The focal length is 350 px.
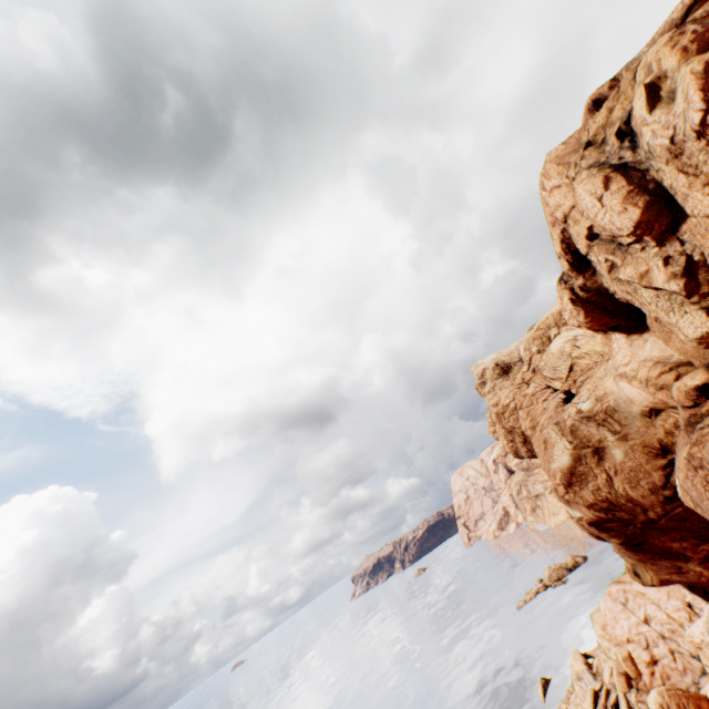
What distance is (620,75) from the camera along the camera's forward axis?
63.8ft

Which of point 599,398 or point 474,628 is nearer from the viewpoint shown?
point 599,398

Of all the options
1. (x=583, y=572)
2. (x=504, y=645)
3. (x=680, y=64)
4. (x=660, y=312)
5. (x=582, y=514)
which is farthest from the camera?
(x=583, y=572)

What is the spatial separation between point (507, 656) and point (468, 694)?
859 cm

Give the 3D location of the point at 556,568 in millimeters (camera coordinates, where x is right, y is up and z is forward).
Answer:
(40706, -43160, 71375)

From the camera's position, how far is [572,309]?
20.9 meters

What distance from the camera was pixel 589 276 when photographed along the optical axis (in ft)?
66.8

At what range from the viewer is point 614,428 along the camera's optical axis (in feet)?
71.4

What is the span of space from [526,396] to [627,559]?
128 ft

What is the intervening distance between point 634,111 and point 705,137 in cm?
309

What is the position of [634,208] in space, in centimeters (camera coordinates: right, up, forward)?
(1047, 545, 1327)

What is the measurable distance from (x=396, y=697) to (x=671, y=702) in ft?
204

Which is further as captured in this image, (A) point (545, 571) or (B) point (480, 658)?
(A) point (545, 571)

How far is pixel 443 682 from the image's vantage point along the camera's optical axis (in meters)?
63.1

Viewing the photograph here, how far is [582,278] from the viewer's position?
20531 millimetres

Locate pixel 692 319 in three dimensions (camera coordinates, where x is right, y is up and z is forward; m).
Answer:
(13.07, 1.35, 13.69)

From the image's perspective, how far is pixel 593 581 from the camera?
6219 cm

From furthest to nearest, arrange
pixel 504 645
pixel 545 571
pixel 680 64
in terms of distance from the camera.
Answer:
pixel 545 571
pixel 504 645
pixel 680 64

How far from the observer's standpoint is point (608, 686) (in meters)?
32.8

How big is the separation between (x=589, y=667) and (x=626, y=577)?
1089 centimetres

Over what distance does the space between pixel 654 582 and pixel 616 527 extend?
7.13 m

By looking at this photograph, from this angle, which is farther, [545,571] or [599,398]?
[545,571]

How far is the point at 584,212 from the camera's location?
1505 centimetres
